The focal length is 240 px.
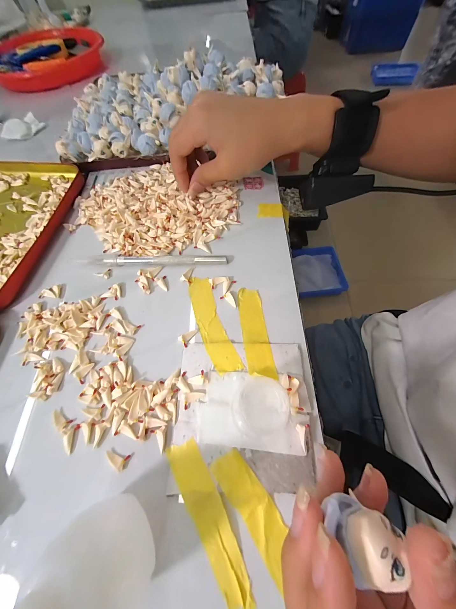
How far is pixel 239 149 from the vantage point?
0.674 feet

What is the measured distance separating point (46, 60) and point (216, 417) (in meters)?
0.65

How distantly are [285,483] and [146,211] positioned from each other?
26.5cm

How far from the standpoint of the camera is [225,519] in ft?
0.45

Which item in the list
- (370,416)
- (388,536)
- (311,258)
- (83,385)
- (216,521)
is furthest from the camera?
(311,258)

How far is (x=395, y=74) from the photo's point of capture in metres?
1.88

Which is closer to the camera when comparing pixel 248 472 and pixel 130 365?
pixel 248 472

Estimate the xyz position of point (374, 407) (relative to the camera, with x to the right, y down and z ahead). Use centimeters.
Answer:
(17.8, 12.5, 28.8)

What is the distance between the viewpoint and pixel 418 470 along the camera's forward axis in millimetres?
232

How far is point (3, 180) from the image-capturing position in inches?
11.66

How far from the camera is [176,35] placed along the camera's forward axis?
0.68 meters

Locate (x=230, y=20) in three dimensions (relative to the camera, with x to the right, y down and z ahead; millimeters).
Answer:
(6, -799, 669)

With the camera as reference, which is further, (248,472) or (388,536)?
(248,472)

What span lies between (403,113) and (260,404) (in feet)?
0.88

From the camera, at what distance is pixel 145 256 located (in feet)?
0.75

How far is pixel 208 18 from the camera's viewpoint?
0.65 m

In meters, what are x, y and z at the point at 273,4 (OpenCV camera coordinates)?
(0.169, -1.110, 0.879)

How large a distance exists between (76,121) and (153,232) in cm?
21.7

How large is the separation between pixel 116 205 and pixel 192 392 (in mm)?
210

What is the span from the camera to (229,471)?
0.474 feet

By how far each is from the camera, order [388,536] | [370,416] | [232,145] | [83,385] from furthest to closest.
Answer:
[370,416]
[232,145]
[83,385]
[388,536]

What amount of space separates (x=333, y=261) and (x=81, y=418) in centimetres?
110.9

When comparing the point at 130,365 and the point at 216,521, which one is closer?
the point at 216,521
